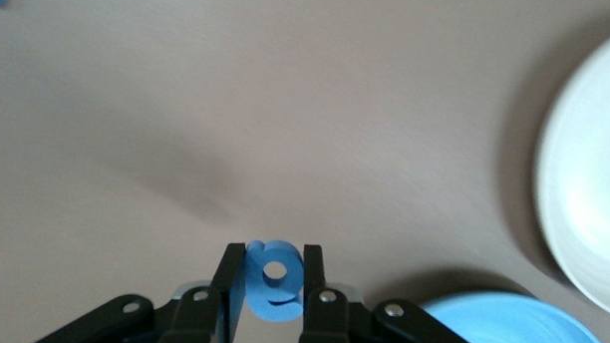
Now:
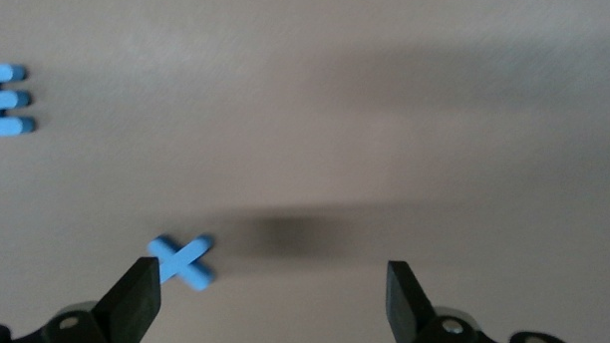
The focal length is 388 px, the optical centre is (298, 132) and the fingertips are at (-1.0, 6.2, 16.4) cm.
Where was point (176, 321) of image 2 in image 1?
out of view
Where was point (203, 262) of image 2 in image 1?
out of view
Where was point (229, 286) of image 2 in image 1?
[12, 22]
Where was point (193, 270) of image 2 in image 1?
out of view
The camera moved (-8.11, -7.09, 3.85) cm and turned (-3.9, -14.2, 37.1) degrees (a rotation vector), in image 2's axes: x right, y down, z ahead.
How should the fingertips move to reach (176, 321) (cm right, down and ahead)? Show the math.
Same point in image 1: out of view, so can't triangulate
Estimated depth ≈ 22.1 cm
Right of the camera = (x − centre x) × depth ÷ focal length = (176 − 298) × 22.1 ÷ 388 = -6.9 cm
Down from the camera = (y − centre y) × depth ÷ focal length = (321 − 132) × 22.1 ÷ 388 = 10.8 cm
Offset = (right, down, depth) − fingertips = (-6.9, 10.8, 22.1) − (-1.0, 6.2, 16.4) = (-5.9, 4.6, 5.7) cm
Between the fingers? no
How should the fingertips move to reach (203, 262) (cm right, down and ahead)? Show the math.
Same point in image 1: out of view, so can't triangulate
Estimated depth ≈ 21.3 cm
Right of the camera = (x − centre x) × depth ÷ focal length = (203 − 298) × 21.3 ÷ 388 = -5.2 cm
Down from the camera = (y − centre y) × depth ÷ focal length = (262 − 132) × 21.3 ÷ 388 = 7.1 cm
Offset = (right, down, depth) − fingertips = (-5.2, 7.1, 21.3) − (-1.0, 6.2, 16.4) = (-4.2, 0.9, 4.9) cm
Between the fingers? no
